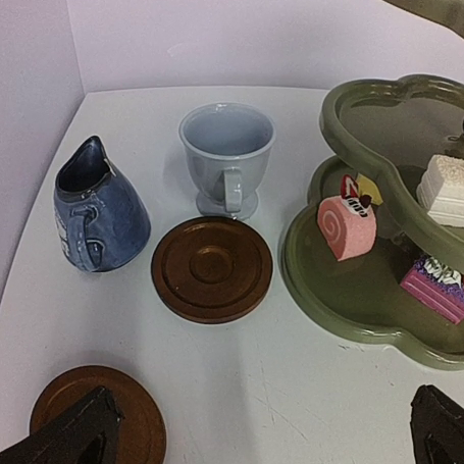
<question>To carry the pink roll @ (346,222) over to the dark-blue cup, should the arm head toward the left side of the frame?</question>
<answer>Yes</answer>
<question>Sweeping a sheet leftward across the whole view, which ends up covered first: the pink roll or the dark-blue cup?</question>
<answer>The pink roll</answer>
